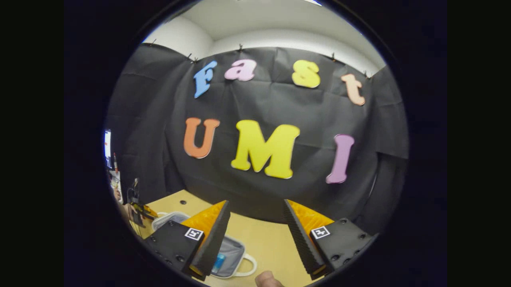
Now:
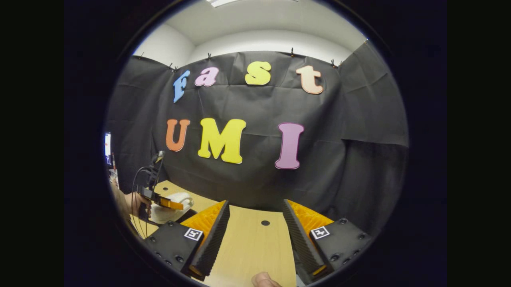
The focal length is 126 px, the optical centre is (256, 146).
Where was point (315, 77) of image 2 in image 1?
[358, 87]
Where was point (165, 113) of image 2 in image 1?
[183, 109]
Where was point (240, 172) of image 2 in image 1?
[287, 188]
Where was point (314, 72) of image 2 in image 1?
[356, 82]
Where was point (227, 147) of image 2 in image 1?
[275, 158]
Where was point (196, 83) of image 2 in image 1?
[227, 75]
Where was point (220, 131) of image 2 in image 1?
[266, 138]
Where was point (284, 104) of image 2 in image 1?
[336, 113]
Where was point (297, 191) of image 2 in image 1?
[335, 204]
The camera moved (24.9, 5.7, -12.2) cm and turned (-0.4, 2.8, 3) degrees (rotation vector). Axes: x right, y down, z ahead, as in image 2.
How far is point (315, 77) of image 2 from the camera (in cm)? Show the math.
Match in image 1: (358, 87)
Lens distortion: too large to triangulate
Depth by eye: about 76.0 cm
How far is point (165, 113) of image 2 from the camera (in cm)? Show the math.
Match in image 1: (183, 109)
Lens distortion: too large to triangulate
Depth by eye: about 99.2 cm
